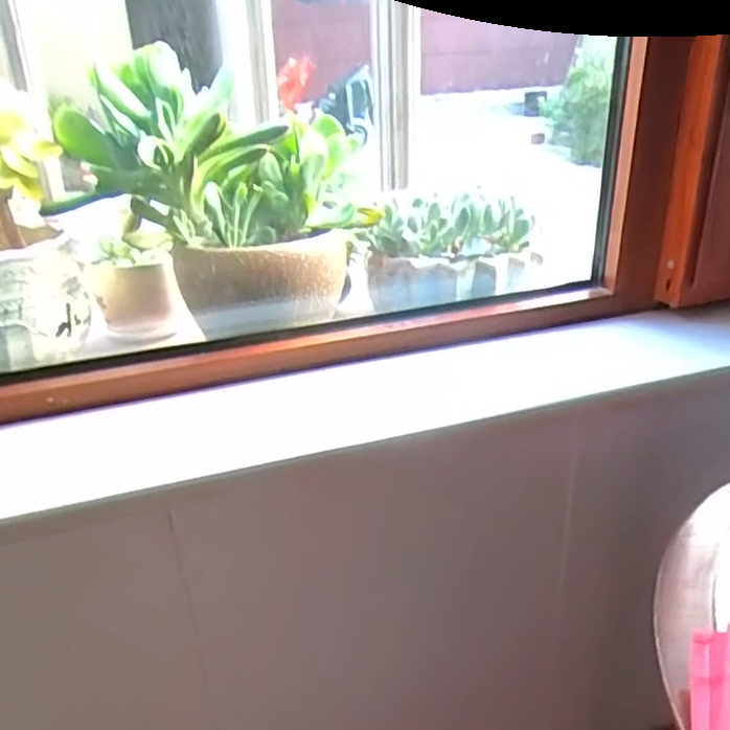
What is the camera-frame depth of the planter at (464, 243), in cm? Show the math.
Opposite edges: (366, 259), (531, 236)
Actual size across the line of sight ≈ 19.9 cm
Size in the image = √((531 − 366)² + (259 − 236)²) = 167 px
Focal length ≈ 690 px
Distance from the camera = focal length × actual size ÷ size in the image = 690 × 19.9 ÷ 167 = 82.2 cm
